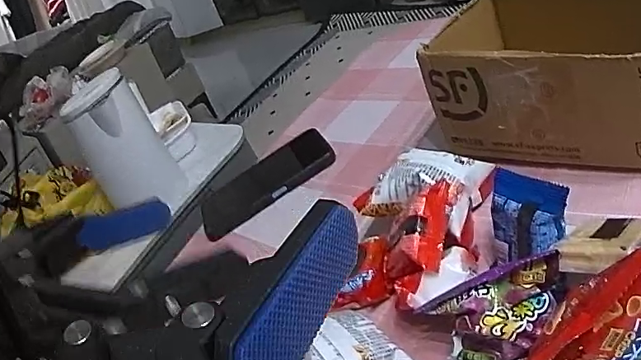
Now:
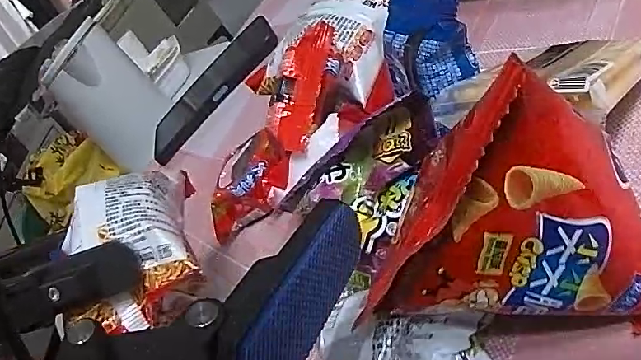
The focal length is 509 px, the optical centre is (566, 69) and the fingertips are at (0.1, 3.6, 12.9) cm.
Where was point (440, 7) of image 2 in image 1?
[547, 190]
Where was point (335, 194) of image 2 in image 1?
[484, 305]
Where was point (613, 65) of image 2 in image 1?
out of view
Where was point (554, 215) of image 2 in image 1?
out of view
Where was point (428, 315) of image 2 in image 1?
out of view
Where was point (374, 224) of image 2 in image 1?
[515, 324]
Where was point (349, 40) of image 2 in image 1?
[452, 191]
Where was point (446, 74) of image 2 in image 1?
[550, 234]
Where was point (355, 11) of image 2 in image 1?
[449, 166]
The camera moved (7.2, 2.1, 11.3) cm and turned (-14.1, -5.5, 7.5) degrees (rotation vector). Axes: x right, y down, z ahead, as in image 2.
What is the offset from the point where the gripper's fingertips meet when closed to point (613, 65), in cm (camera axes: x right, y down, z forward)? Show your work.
Match in image 1: out of view, so can't triangulate
Depth ≈ 17.6 cm
Right of the camera = (x − centre x) × depth / focal length = (613 − 566) × 17.6 / 509 = 1.6 cm
Down from the camera = (y − centre y) × depth / focal length = (65 − 69) × 17.6 / 509 = -0.1 cm
From the fingertips = (right, down, depth) − fingertips = (1.6, -0.1, 17.6) − (0.1, 3.6, 12.9) = (1.5, -3.7, 4.7) cm
Is that point where the fingertips would close? no
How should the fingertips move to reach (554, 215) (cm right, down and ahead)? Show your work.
Match in image 1: out of view, so can't triangulate
Depth ≈ 11.5 cm
Right of the camera = (x − centre x) × depth / focal length = (554 − 566) × 11.5 / 509 = -0.3 cm
Down from the camera = (y − centre y) × depth / focal length = (215 − 69) × 11.5 / 509 = 3.3 cm
From the fingertips = (right, down, depth) − fingertips = (-0.3, 3.3, 11.5) − (0.1, 3.6, 12.9) = (-0.4, -0.3, -1.4) cm
Is that point where the fingertips would close? yes
